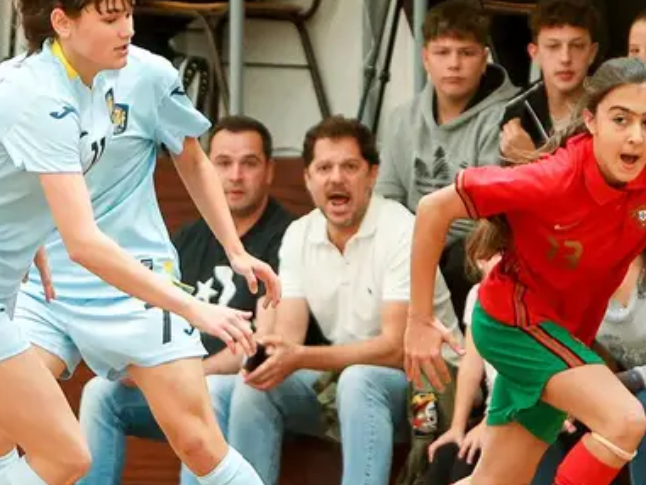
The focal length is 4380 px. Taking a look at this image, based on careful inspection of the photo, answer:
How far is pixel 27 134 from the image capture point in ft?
27.8

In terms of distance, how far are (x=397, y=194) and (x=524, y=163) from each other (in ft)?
15.4

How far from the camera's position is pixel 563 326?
383 inches

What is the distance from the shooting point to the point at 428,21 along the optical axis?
46.9 ft

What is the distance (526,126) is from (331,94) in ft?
15.7

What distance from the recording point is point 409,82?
1791 centimetres

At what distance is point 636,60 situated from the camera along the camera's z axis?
9.52 metres

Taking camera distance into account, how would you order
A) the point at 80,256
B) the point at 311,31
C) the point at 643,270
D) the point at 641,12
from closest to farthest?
the point at 80,256 < the point at 643,270 < the point at 641,12 < the point at 311,31

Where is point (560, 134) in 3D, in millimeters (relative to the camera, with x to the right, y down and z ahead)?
(536, -243, 9872)

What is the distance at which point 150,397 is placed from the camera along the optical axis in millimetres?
9392

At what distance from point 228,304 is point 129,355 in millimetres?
4259

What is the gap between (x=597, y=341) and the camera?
12.9 meters

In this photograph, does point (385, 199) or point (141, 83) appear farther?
point (385, 199)

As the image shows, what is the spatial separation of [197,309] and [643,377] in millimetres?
4494

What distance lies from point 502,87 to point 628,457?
16.5ft

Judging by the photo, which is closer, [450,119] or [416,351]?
[416,351]

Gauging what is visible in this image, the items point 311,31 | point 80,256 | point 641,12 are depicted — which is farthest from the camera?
point 311,31

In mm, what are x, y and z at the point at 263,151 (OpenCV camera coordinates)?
(-191, -292, 14088)

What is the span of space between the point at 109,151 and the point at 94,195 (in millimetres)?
197

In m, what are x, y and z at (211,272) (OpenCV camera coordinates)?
(-0.36, 0.10, 14.11)

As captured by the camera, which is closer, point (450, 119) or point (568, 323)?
point (568, 323)

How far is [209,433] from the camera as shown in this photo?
9215mm

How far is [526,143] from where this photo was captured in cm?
1352
